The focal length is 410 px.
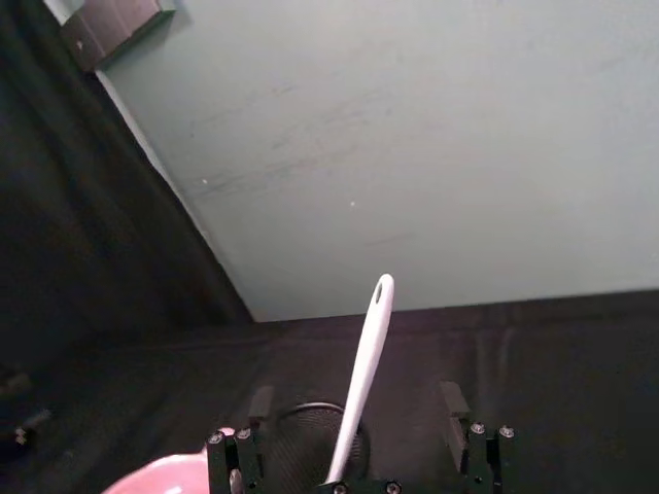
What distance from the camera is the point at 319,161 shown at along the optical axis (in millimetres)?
775

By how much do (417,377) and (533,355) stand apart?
0.10 metres

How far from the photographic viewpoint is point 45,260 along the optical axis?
839mm

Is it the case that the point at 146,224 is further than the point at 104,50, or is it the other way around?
the point at 146,224

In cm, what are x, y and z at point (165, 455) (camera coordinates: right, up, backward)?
(-17.7, -22.5, -43.5)

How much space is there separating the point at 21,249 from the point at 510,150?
937 mm

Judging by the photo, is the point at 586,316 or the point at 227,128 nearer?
the point at 586,316

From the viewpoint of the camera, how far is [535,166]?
0.64 metres

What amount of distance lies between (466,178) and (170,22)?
1.998 feet

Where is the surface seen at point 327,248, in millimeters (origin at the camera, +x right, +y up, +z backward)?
(-2, -2, -879)

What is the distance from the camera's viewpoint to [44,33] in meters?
0.80

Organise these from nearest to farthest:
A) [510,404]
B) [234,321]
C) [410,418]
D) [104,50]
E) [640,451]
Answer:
[640,451] < [510,404] < [410,418] < [104,50] < [234,321]

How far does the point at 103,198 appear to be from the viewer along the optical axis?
0.89 meters

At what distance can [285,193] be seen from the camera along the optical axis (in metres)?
0.85

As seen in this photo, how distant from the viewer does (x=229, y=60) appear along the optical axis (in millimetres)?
737

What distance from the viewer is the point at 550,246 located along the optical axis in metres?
0.69

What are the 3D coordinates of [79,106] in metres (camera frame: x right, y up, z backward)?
(-0.522, 0.296, -0.842)

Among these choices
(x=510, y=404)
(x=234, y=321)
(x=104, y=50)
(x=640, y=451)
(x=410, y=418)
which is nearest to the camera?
(x=640, y=451)

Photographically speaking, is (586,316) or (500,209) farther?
(500,209)

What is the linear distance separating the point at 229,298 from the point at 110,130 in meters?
0.47

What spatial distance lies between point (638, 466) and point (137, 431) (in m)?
0.50

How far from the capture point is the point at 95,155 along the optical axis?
2.848ft

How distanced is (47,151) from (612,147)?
1.02 metres
